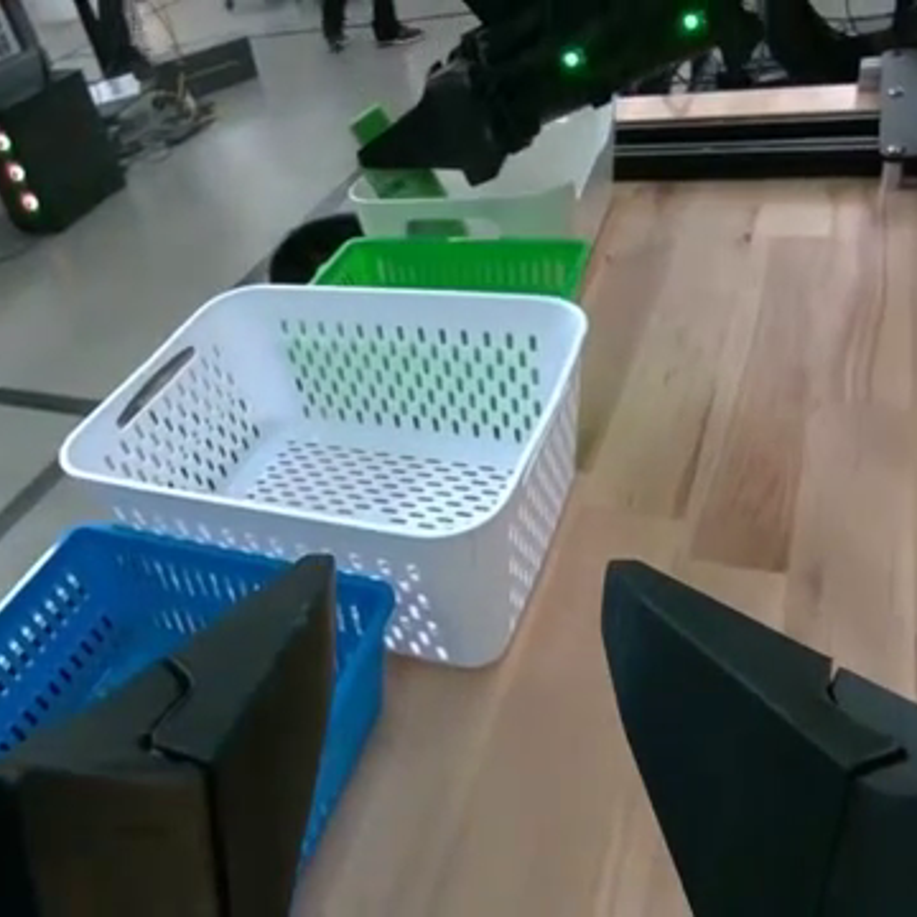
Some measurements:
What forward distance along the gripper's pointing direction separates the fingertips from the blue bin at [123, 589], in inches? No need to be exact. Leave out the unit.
9

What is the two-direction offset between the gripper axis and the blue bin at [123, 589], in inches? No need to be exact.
5 to the left and 5 down

